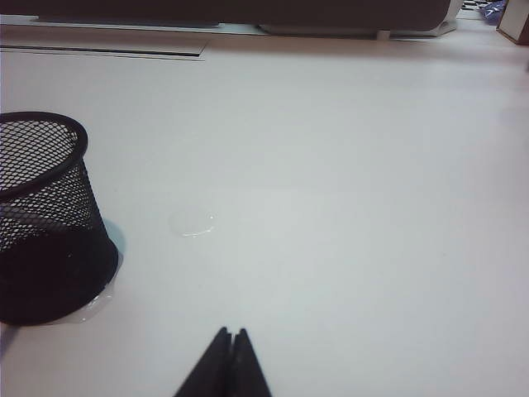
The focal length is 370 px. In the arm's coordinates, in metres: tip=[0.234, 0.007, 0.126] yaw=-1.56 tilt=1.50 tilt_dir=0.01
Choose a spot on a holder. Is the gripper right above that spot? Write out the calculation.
Holder: pixel (45, 224)
Where the gripper would land: below the image
Error right in the image ~ -0.114 m
Error up in the image ~ 0.100 m
Image right, in the arm's axes = (cos(yaw), sin(yaw)) = (cos(-1.56), sin(-1.56)) = (0.011, -1.000)
Image up, in the arm's axes = (-sin(yaw), cos(yaw)) = (1.000, 0.011)
Move = error right * image right + error up * image up = -0.114 * (0.011, -1.000) + 0.100 * (1.000, 0.011) = (0.099, 0.115) m
New position = tip + move = (0.234, 0.007) + (0.099, 0.115) = (0.333, 0.122) m
Distance to move = sqrt(0.099**2 + 0.115**2) = 0.152 m
Lined up (within 0.02 m)? 0.152 >= 0.02, so no
